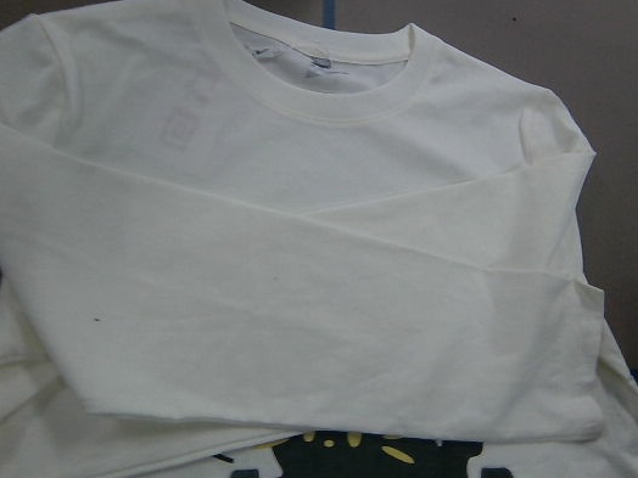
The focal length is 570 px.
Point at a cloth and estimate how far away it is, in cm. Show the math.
Pixel: (266, 225)
Edge pixels: (299, 23), (299, 432)
Size in pixels = 432 - 23 = 409 px
True size ≈ 29.8 cm
Distance from the camera = focal length × true size / size in pixels = 570 × 29.8 / 409 = 41.5 cm
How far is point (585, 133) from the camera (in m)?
0.520
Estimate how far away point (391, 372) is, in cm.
38.0
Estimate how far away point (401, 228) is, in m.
0.422
